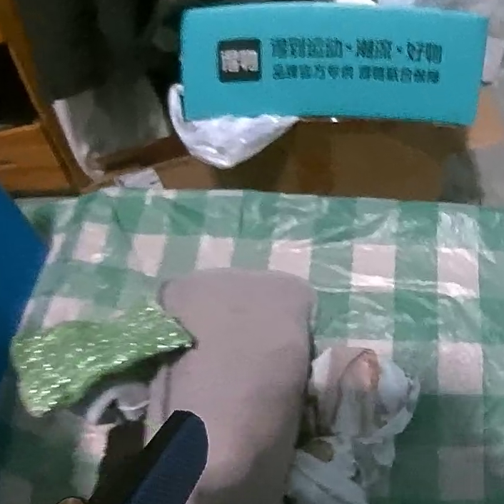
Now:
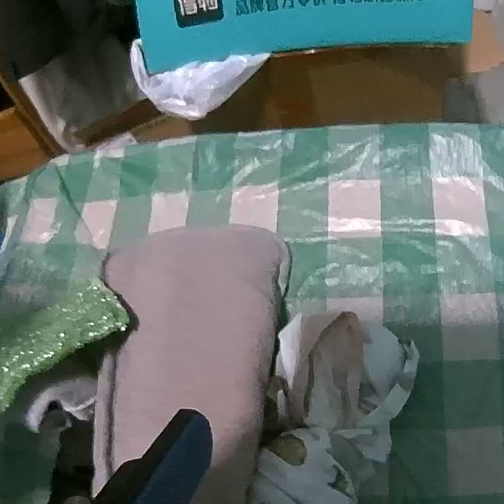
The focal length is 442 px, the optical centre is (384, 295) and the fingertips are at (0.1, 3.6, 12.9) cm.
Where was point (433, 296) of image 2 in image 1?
[433, 342]
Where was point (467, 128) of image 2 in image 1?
[467, 208]
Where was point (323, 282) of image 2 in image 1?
[345, 325]
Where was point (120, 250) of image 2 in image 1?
[174, 280]
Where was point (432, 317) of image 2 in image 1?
[431, 359]
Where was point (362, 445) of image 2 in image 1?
[375, 451]
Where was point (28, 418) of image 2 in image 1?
[89, 413]
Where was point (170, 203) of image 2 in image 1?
[217, 245]
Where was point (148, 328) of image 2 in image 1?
[204, 346]
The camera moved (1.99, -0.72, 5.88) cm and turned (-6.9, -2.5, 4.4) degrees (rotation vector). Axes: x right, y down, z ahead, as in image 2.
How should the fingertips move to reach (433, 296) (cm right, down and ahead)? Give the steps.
Match in image 1: (433, 342)
Lens distortion: small
Without the rotation = (433, 342) rotated by (6.9, 2.5, -4.4) degrees = (454, 284)
Shift in x = 454 − 433 = 21 px
Pixels from centre = 454 − 384 = 70 px
Depth = (focal length × move right − pixels from centre × move ahead) ÷ shift = (442 × 1.99 − 70 × 5.88) ÷ 21 = (879.58 − 411.6) ÷ 21 = 467.98 ÷ 21 = 22.3 cm
Right of the camera = (x − centre x) × depth ÷ focal length = (433 − 384) × 22.3 ÷ 442 = 2.5 cm
Down from the camera = (y − centre y) × depth ÷ focal length = (296 − 295) × 22.3 ÷ 442 = 0.1 cm
From the fingertips = (right, down, depth) − fingertips = (2.5, 0.1, 22.3) − (0.1, 3.6, 12.9) = (2.4, -3.5, 9.4) cm
Between the fingers? no
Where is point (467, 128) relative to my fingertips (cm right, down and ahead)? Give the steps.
Match in image 1: (467, 208)
Lens distortion: too large to triangulate
Estimated depth ≈ 24.8 cm
Right of the camera ≈ 4.9 cm
Down from the camera ≈ -10.0 cm
From the fingertips = (right, down, depth) − fingertips = (4.9, -10.0, 24.8) − (0.1, 3.6, 12.9) = (4.8, -13.6, 11.9) cm
Between the fingers? no
